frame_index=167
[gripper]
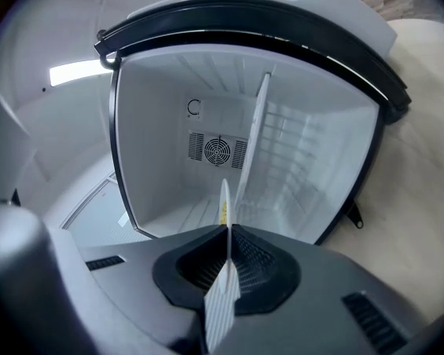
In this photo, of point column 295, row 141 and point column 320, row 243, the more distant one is point column 295, row 141.
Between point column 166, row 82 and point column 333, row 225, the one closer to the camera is point column 333, row 225.
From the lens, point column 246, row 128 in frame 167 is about 0.318 m away.
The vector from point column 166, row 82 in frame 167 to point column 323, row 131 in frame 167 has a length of 0.386 m.
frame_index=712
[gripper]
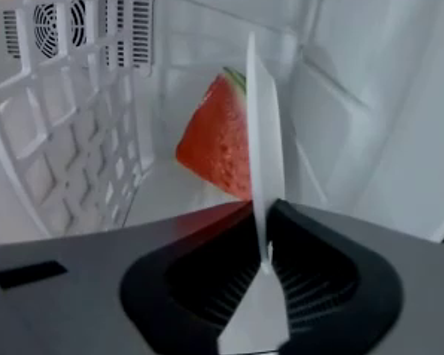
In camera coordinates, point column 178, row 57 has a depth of 0.211 m.
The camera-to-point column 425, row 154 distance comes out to 0.062 m.
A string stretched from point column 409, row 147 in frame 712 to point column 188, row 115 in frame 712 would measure 0.227 m.
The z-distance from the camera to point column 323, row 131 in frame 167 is 0.204 m.
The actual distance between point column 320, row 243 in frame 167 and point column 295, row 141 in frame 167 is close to 0.275 m.
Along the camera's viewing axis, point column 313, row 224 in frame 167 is 0.202 m out.
